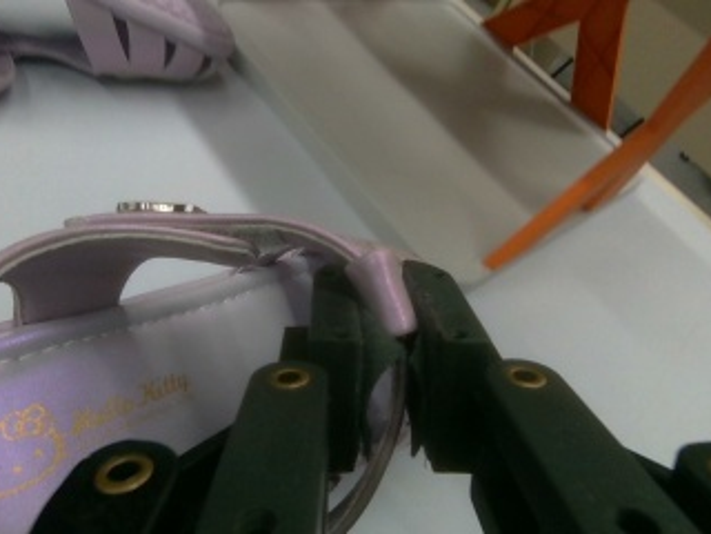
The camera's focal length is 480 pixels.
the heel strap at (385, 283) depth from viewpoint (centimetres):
10.1
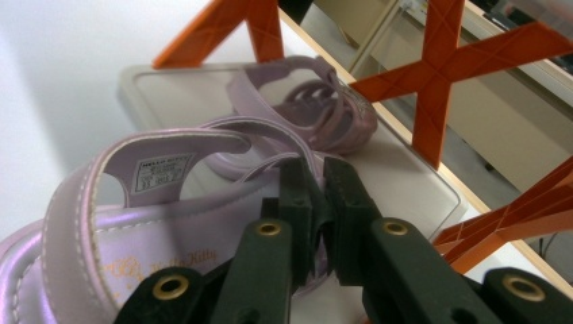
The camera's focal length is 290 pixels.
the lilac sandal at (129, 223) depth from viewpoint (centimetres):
13.9
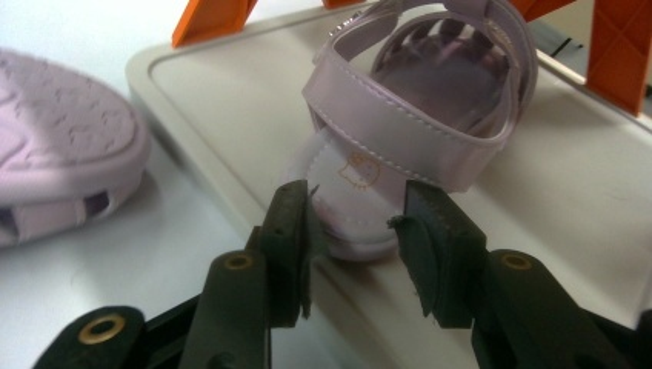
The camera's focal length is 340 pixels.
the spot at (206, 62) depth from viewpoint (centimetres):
17.0
